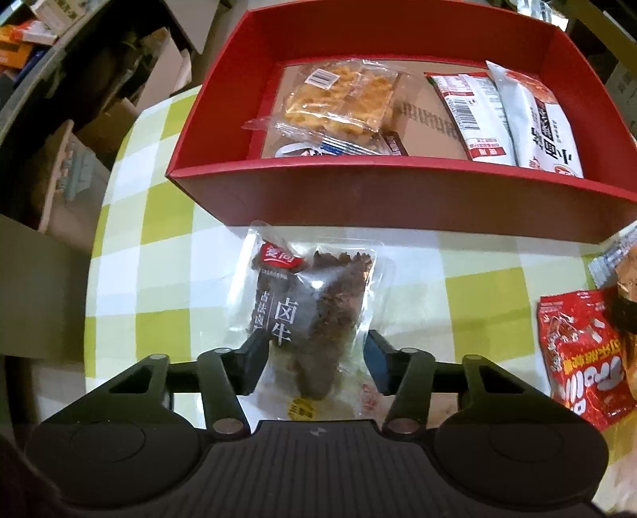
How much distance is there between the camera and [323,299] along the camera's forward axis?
15.4 centimetres

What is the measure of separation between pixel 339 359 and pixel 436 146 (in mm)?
152

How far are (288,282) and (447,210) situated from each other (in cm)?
9.3

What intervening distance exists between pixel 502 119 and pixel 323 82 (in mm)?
133

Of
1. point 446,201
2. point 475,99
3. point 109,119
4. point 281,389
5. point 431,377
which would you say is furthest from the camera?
point 109,119

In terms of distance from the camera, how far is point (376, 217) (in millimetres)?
163

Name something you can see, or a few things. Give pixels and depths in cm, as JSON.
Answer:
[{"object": "red box", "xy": [398, 199], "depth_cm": 14.0}]

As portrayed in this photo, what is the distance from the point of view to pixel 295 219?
176mm

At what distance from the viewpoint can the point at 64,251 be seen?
21.4 centimetres

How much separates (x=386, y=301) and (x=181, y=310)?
135 millimetres

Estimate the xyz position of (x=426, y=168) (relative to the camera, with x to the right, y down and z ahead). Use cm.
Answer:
(4.4, -4.1, 11.0)

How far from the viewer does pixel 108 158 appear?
41.8 centimetres

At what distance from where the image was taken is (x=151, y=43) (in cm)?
38.8

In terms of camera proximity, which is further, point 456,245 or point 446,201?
point 456,245

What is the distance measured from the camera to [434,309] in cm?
16.0

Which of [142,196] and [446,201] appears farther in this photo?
[142,196]

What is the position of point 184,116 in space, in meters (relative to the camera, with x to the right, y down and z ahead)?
(-0.129, -0.149, 0.243)

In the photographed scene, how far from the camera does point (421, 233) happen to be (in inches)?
6.74
